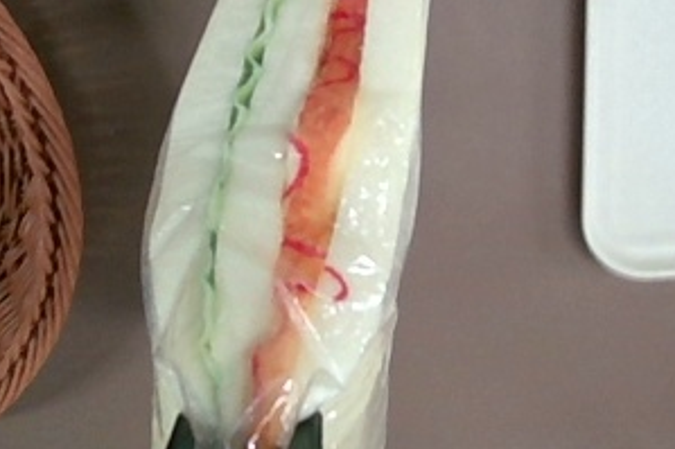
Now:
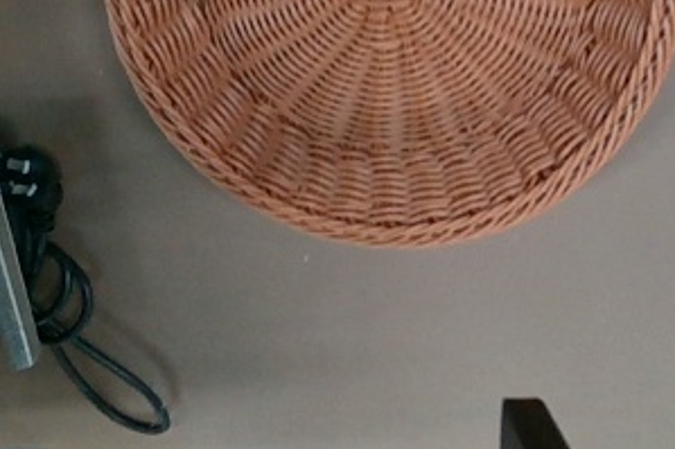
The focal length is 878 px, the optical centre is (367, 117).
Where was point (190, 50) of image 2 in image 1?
out of view
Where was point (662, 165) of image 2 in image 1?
[135, 382]
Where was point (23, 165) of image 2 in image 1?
out of view
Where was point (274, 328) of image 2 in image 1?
out of view
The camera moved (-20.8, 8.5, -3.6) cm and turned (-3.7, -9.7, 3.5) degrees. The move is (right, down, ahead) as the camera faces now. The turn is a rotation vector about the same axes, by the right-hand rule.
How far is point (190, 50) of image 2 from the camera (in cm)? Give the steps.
Match in image 1: out of view, so can't triangulate
Depth ≈ 49.0 cm
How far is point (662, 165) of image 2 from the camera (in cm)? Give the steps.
Match in image 1: (135, 382)
Lens distortion: small
Without the rotation = (135, 382) rotated by (3.7, 9.7, -3.5) degrees = (305, 323)
Disparity in x = 305 - 662 = -357 px
Pixels from centre = 305 - 367 = -62 px
Depth = (focal length · move right - pixels from centre · move ahead) / disparity = (878 · (-20.8) - (-62) · (-3.6)) / (-357) = (-18262.4 - 223.2) / (-357) = -18485.6 / (-357) = 51.8 cm
